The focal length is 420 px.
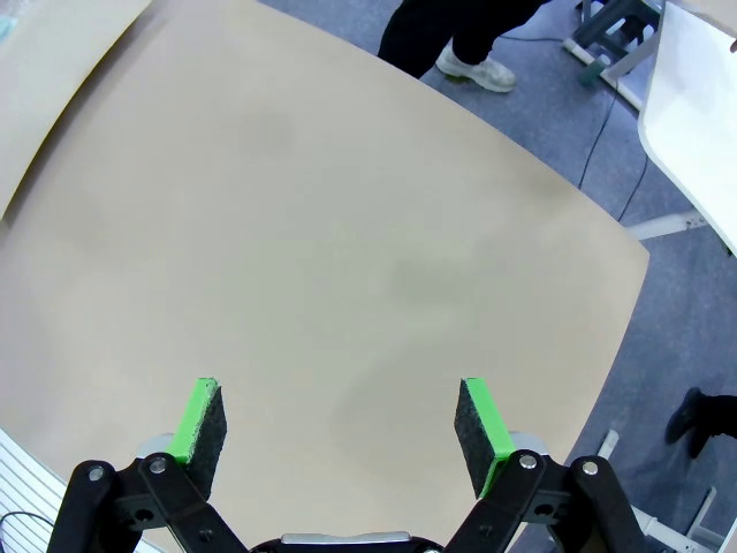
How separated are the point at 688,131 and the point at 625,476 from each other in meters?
1.485

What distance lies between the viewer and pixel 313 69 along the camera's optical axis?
0.408 m

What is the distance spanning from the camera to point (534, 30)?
151.4 cm

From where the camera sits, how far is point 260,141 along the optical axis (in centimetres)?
39.4

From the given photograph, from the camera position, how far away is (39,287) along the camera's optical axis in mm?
354

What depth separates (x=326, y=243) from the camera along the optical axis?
0.404 m

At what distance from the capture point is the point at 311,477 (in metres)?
0.387

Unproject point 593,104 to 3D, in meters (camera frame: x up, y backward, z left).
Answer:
(0.791, -1.519, -0.985)

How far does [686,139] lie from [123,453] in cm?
89.9

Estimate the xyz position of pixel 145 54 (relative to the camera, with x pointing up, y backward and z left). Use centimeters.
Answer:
(26.7, -38.2, 26.0)

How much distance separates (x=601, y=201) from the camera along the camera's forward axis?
4.834ft

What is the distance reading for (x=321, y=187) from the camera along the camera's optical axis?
405mm

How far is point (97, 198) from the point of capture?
0.366 m

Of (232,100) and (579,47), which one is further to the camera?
(579,47)

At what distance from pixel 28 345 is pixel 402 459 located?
43.2cm

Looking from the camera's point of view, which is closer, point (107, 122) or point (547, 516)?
point (547, 516)

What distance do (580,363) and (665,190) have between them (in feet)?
5.438

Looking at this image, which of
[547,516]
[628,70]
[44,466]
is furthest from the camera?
[628,70]

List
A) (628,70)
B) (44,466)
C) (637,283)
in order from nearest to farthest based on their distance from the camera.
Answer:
(44,466) → (637,283) → (628,70)

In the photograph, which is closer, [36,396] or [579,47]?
[36,396]

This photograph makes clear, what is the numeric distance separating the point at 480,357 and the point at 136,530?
1.254ft

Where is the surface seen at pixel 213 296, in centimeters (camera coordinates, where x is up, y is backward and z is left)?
(-1.2, -38.5, 15.1)

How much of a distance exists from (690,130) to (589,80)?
1.232m
